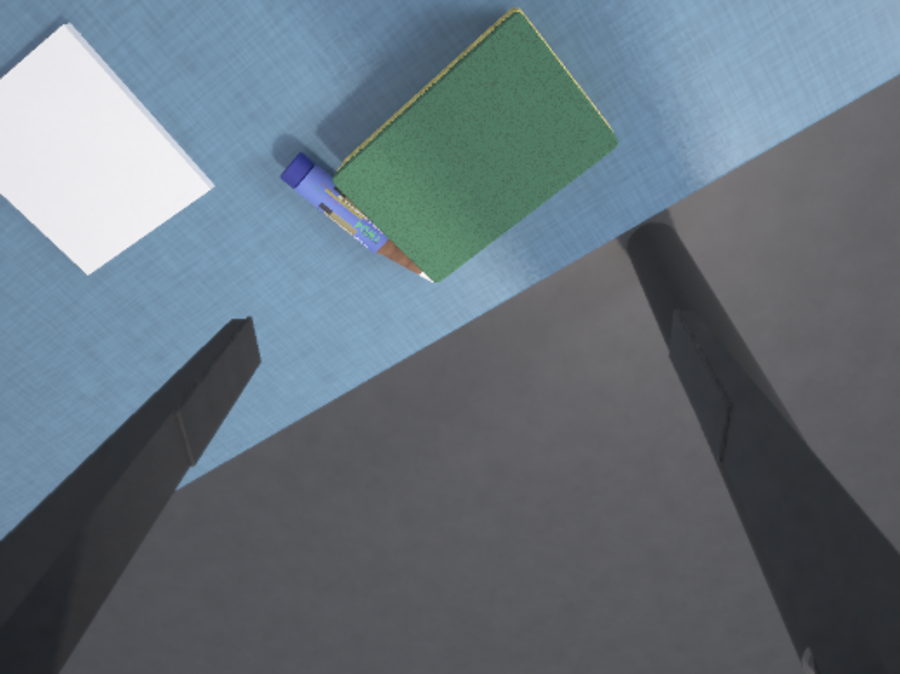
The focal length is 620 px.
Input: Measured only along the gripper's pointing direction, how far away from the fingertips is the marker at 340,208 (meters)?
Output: 0.159 meters ahead.
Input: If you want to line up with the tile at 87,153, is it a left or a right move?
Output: Left!
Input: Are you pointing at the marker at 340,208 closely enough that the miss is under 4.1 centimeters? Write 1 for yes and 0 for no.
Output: 0
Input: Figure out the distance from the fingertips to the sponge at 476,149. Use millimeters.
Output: Close to 148 millimeters.
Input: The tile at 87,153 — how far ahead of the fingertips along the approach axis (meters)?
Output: 0.168 meters along the approach axis.
